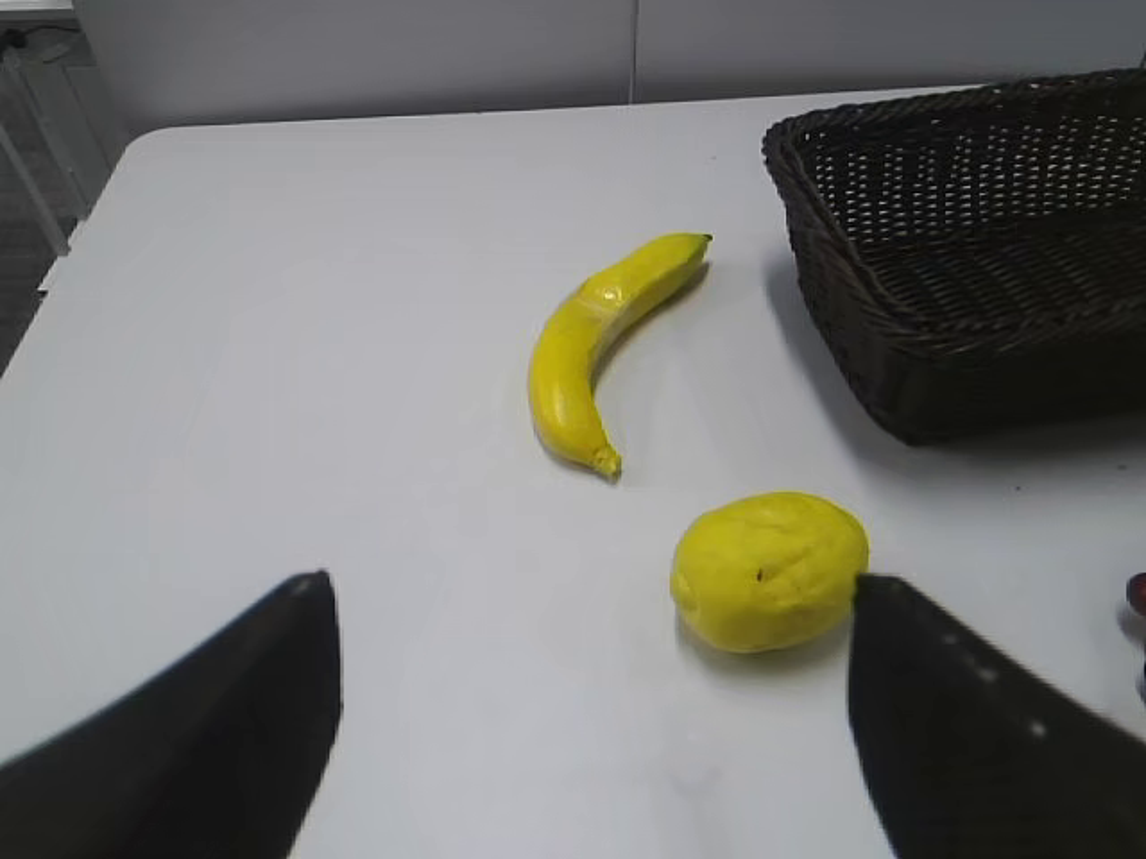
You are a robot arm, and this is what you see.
Question: Am I right that the lemon @ (770, 573) is wider than 4 cm? Yes or no?
Answer: Yes

Question: Ranking the lemon @ (770, 573) and the basket @ (967, 267) by distance from the camera, which comes out farther? Reply in plain English.
Answer: The basket is farther.

